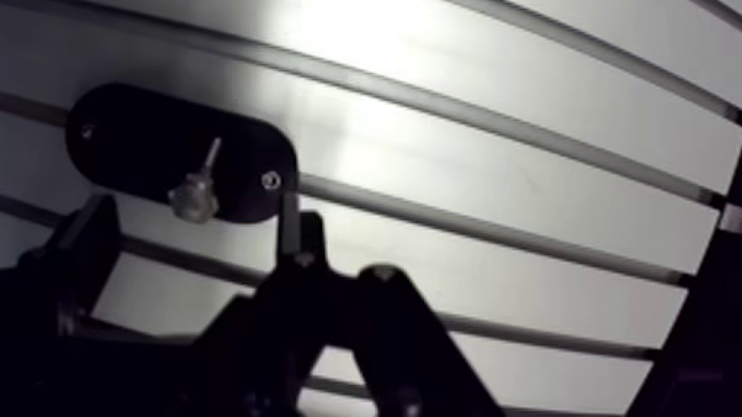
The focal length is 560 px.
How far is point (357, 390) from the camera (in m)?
0.271
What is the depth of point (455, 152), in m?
0.244
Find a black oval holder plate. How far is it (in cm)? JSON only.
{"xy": [140, 134], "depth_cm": 23.1}
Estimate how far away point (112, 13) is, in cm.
23.3
